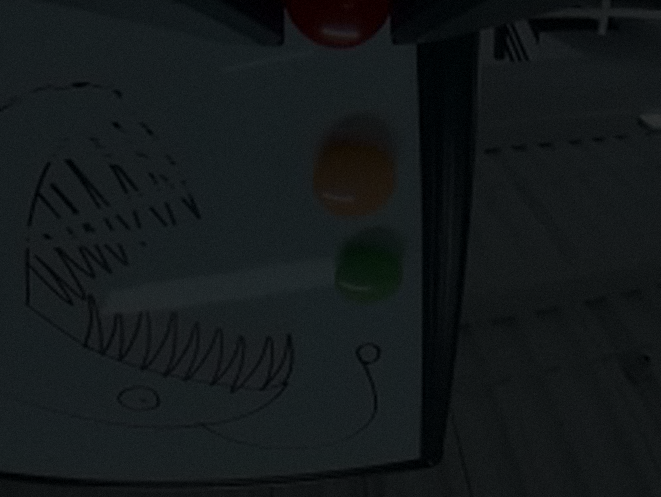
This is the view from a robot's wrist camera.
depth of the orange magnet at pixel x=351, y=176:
5 in.
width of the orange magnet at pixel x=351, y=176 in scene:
1 in.
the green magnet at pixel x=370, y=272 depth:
7 in.
